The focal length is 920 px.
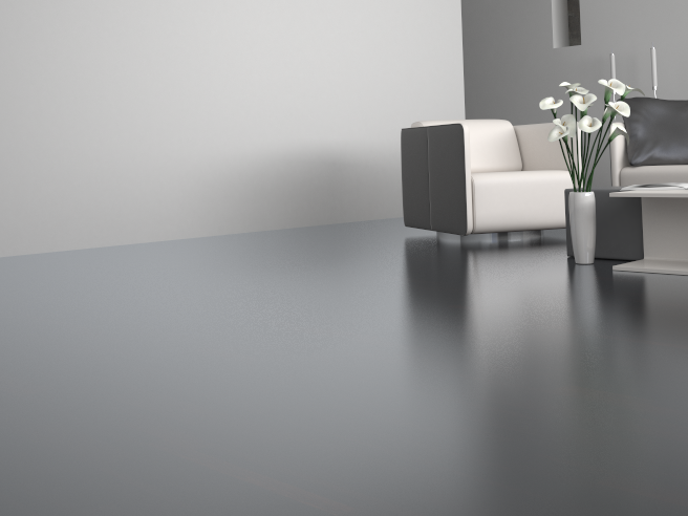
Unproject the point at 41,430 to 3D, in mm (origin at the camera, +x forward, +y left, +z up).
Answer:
(1818, 570, -319)

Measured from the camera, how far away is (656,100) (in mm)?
5801

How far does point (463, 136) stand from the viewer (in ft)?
16.2

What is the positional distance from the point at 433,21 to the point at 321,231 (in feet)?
7.79

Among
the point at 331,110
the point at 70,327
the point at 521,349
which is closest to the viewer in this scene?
the point at 521,349

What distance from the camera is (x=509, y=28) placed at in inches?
358

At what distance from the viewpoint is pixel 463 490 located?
144cm

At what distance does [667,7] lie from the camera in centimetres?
788

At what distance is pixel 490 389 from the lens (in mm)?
2007

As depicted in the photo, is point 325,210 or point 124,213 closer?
point 124,213

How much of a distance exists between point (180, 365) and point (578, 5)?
24.7 ft

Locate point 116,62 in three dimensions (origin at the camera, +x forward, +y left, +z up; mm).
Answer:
(5535, 1388, 1185)

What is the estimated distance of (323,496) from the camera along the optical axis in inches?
56.4

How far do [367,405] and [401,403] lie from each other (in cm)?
7

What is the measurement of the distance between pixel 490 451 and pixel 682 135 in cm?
462

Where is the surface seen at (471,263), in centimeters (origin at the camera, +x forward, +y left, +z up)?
(419, -57, -2)

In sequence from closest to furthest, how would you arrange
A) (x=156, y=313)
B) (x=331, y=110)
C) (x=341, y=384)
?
(x=341, y=384) < (x=156, y=313) < (x=331, y=110)

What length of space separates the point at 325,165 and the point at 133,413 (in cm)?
497

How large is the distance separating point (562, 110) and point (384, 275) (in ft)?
17.9

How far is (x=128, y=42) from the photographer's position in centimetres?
558

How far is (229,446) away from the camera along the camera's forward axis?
169 cm

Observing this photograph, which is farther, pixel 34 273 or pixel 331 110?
pixel 331 110
